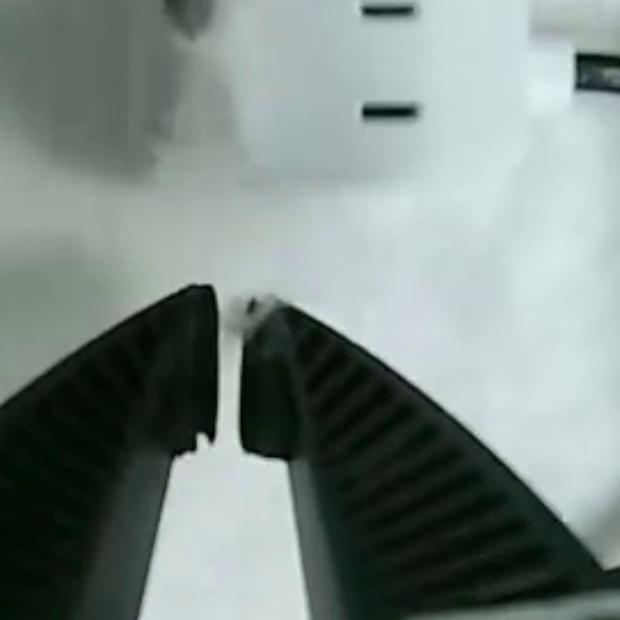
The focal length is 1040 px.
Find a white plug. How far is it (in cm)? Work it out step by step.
Position in the image: (374, 65)
Endpoints: (225, 66), (570, 66)
Size in the image = 570 - 225 = 345 px
Actual size ≈ 4.8 cm
Distance = focal length * actual size / size in the image = 1040 * 4.8 / 345 = 14.5 cm
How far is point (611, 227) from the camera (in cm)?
14.7
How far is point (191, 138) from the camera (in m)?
0.14
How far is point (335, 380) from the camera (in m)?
0.12
